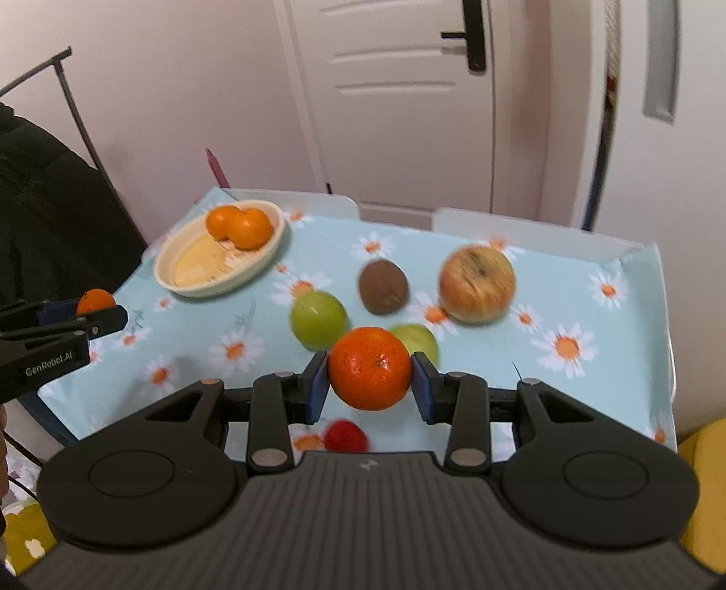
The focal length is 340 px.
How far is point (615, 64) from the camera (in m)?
0.24
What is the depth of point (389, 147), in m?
1.30
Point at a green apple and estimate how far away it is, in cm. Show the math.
Position in the image: (318, 320)
Edge pixels: (298, 340), (336, 298)
Span in pixels = √((336 − 298)² + (340 − 298)²) = 57 px
True span ≈ 5.1 cm
Depth = focal length × true span ÷ span in pixels = 340 × 5.1 ÷ 57 = 30.4 cm
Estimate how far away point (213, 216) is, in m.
0.45
